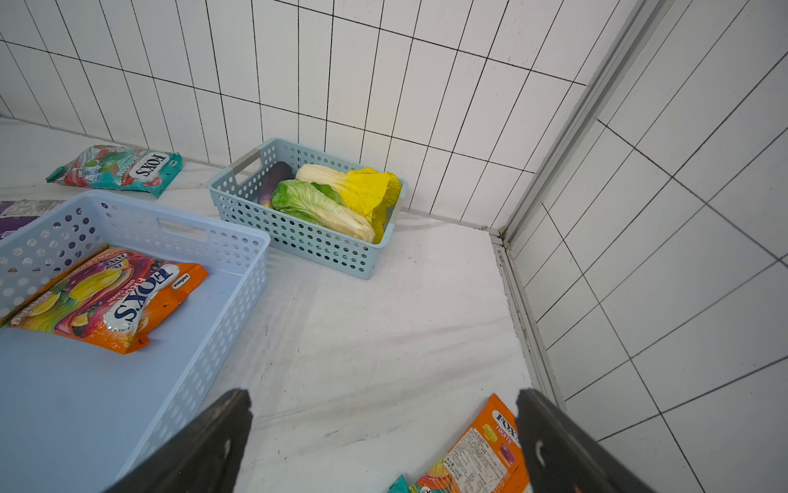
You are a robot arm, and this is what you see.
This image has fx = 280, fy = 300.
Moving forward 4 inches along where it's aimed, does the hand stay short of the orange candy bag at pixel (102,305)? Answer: Yep.
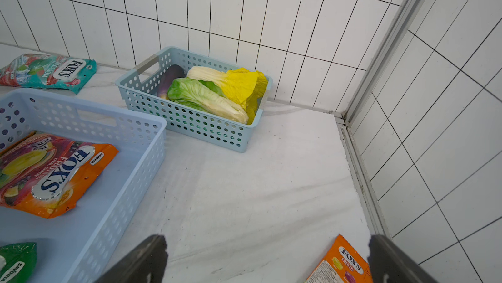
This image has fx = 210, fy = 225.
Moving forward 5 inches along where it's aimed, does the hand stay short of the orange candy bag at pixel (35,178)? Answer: Yep.
